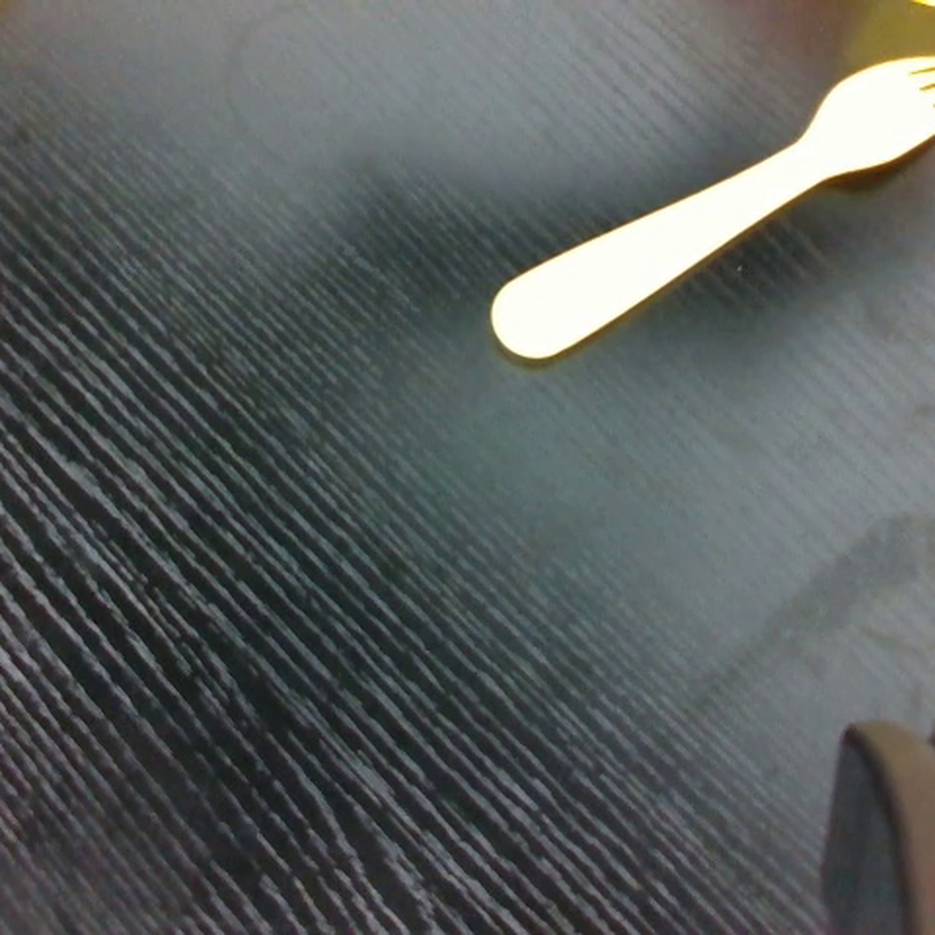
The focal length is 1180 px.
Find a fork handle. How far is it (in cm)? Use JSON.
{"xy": [569, 297], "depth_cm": 32.2}
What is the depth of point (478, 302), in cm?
32.0
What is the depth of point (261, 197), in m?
0.324
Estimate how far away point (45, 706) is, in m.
0.278
